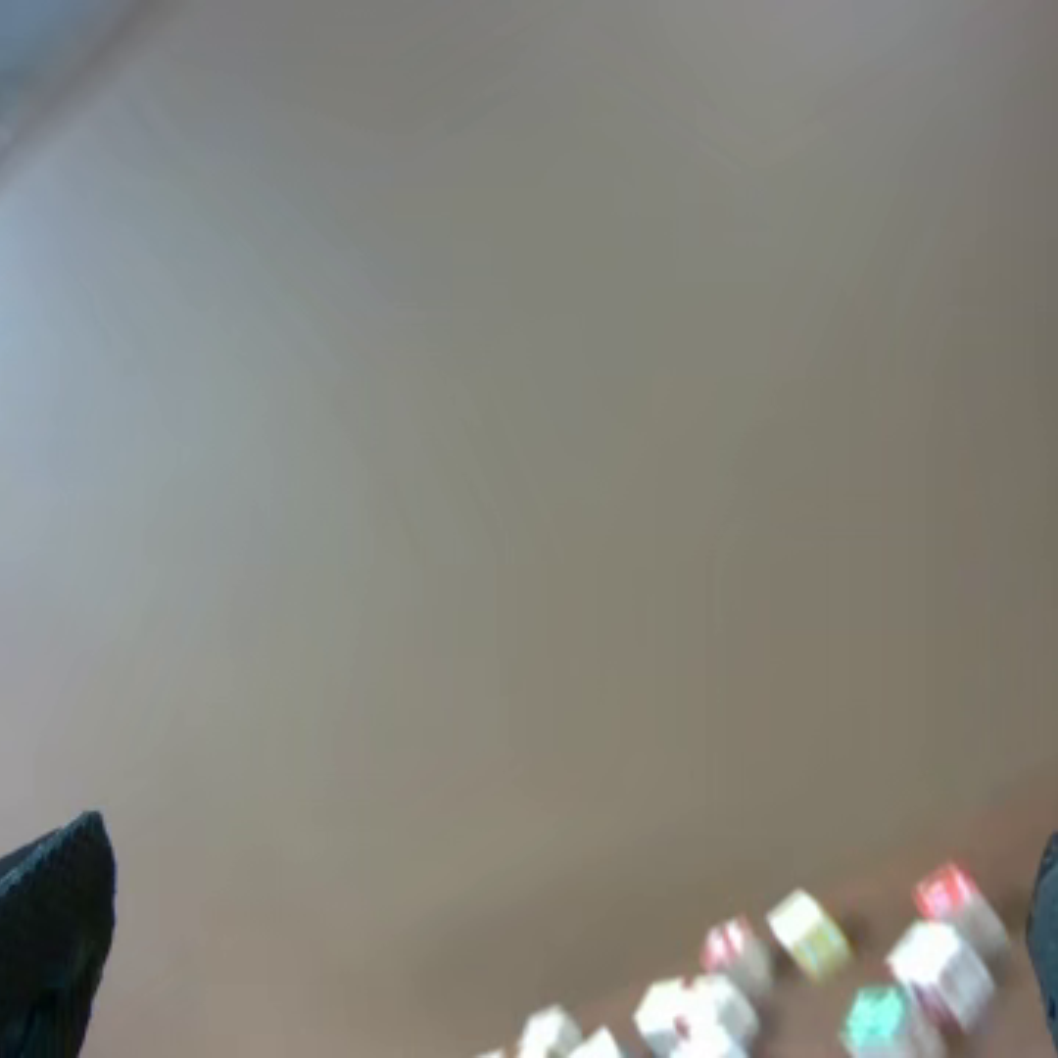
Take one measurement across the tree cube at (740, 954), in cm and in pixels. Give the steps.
Physical span ~ 4.3 cm
Opposite edges: (708, 935), (771, 972)
Span in pixels = sqrt((771 - 708)**2 + (972 - 935)**2) = 73 px
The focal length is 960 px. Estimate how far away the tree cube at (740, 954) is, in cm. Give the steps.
Distance = focal length * physical span / span in pixels = 960 * 4.3 / 73 = 56.5 cm
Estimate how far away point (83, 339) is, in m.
0.694
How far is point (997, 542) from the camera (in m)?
0.570
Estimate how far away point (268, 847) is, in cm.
74.7
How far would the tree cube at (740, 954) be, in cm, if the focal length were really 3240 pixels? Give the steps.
Distance = focal length * physical span / span in pixels = 3240 * 4.3 / 73 = 190.8 cm
